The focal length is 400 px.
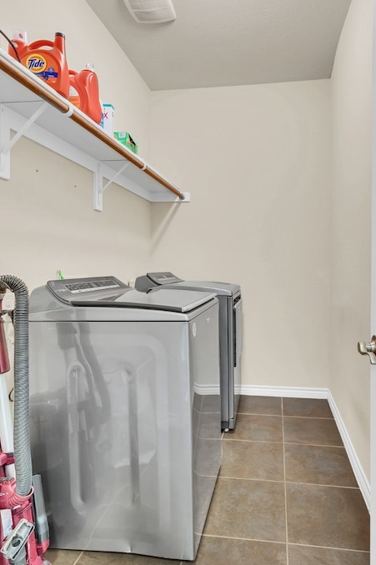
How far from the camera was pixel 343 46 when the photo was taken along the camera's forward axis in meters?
2.54

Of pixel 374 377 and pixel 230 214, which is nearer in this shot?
pixel 374 377

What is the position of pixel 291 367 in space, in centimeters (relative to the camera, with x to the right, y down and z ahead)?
(87, 71, 333)

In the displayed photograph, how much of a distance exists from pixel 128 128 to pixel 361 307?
83.2 inches

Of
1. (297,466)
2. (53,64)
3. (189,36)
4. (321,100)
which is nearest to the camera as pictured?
(53,64)

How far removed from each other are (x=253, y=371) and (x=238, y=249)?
1050 millimetres

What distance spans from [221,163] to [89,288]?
6.56ft

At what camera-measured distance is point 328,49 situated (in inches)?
110

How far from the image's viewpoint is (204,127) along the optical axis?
344cm

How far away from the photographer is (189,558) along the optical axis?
147 cm

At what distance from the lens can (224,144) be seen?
11.2ft

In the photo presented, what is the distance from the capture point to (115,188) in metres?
2.76

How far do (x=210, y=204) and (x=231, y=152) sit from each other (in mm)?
480

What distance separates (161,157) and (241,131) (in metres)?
0.74

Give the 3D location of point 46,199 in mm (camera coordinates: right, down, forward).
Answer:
(-673, -398, 1951)

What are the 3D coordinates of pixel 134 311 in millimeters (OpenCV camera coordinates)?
(-190, 103, 1462)

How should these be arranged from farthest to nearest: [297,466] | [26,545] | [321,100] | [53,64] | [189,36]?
[321,100], [189,36], [297,466], [53,64], [26,545]

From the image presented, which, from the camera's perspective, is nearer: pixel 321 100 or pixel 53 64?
pixel 53 64

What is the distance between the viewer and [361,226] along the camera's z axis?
6.59 feet

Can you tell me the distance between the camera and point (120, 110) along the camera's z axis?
2.88m

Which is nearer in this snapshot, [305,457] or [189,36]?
[305,457]

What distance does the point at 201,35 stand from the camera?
104 inches

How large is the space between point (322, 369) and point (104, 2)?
2996 millimetres
